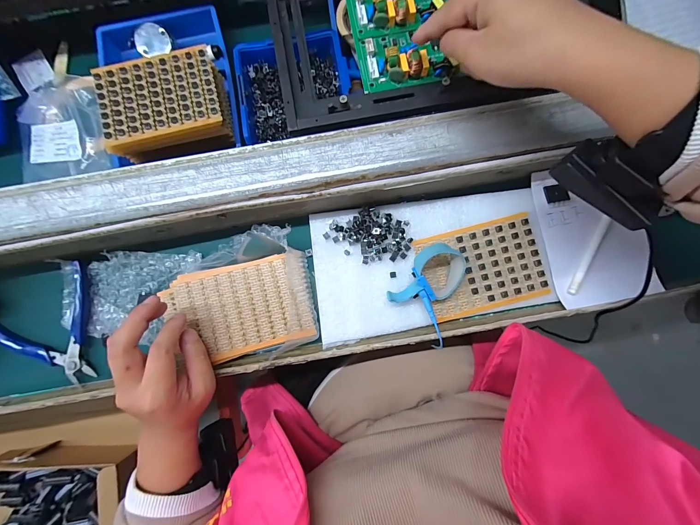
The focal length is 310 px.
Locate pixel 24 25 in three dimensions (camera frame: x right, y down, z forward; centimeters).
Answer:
(-45.0, -32.7, 42.7)

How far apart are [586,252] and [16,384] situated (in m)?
0.629

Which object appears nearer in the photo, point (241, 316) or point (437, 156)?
point (437, 156)

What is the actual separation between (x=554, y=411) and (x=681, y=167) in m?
0.172

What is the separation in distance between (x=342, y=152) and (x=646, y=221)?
0.742 feet

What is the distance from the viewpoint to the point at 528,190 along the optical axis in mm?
322

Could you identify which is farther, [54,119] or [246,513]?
[54,119]

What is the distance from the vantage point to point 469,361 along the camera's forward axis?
364 mm

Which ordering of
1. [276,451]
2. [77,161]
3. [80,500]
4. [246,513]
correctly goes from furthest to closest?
[80,500] → [77,161] → [276,451] → [246,513]

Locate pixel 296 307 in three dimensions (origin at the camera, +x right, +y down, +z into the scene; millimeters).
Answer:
(-55, 45, 315)

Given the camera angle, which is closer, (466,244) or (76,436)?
(466,244)

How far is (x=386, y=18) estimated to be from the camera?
29.3cm

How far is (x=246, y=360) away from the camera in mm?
316

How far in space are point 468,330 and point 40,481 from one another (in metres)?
0.723

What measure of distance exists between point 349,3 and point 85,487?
2.543ft

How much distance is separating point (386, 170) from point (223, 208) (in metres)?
0.150

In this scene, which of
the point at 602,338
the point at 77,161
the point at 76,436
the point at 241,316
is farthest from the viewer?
the point at 602,338

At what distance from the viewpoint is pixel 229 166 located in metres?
0.274

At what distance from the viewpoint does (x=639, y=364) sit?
1.034 meters

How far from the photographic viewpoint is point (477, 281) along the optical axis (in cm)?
31.4

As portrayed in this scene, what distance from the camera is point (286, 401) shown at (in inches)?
16.48

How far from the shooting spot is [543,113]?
273 mm

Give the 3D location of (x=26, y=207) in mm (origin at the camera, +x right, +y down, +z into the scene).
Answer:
(-286, -49, 274)
